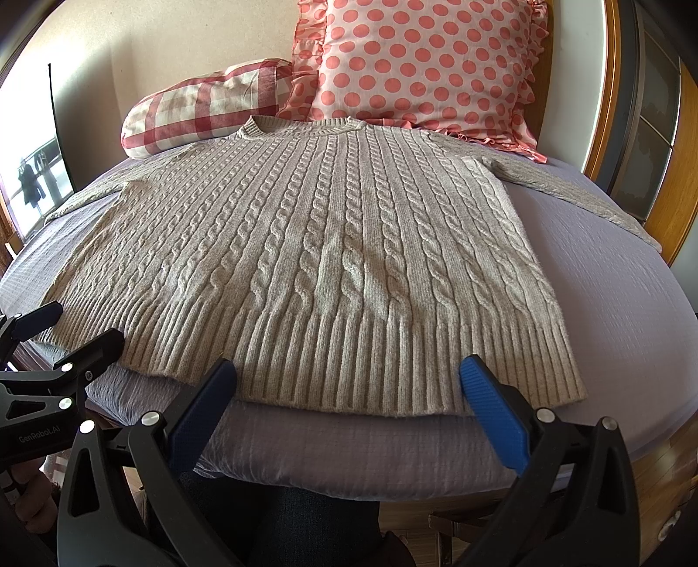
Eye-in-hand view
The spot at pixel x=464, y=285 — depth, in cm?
14.3 centimeters
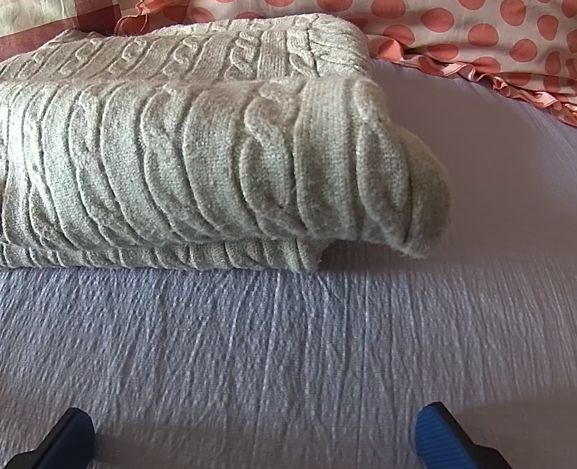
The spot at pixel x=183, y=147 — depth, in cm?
9.5 centimeters
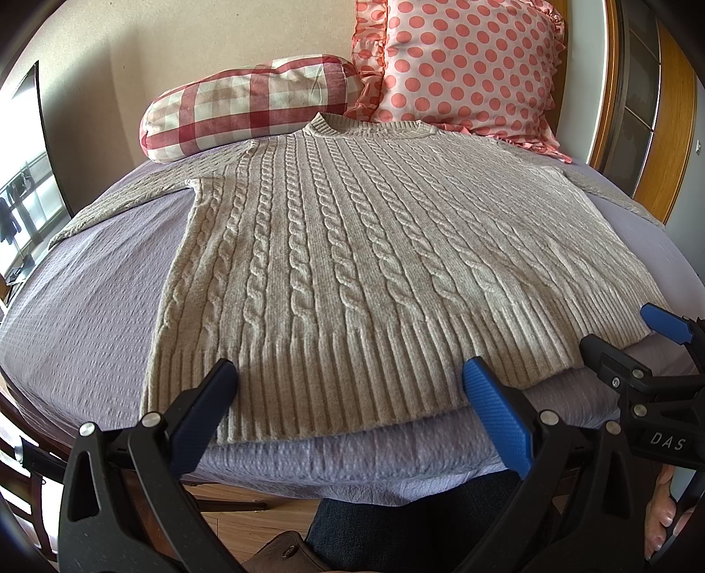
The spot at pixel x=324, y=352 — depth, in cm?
11.6 centimeters
